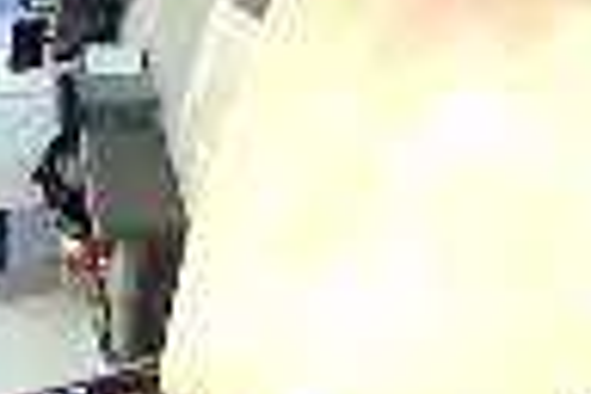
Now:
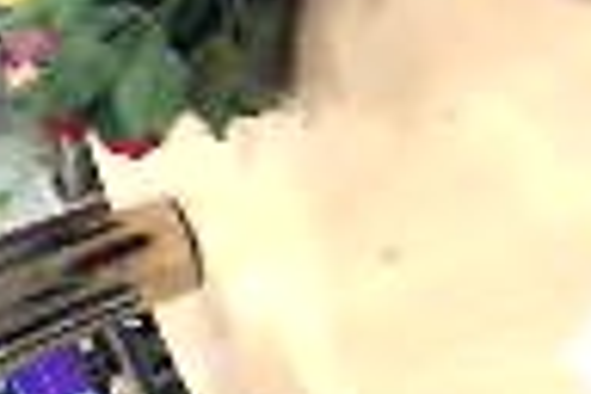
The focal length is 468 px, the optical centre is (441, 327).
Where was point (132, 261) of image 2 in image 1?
out of view
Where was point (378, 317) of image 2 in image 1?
out of view
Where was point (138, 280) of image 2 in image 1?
out of view
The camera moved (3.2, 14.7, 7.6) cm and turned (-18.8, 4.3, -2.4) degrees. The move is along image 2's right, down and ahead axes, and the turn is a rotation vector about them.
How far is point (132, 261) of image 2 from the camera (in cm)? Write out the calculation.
In image 1: out of view, so can't triangulate
Depth: about 36.6 cm
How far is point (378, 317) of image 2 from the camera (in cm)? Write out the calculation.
In image 1: out of view, so can't triangulate
Depth: about 24.8 cm
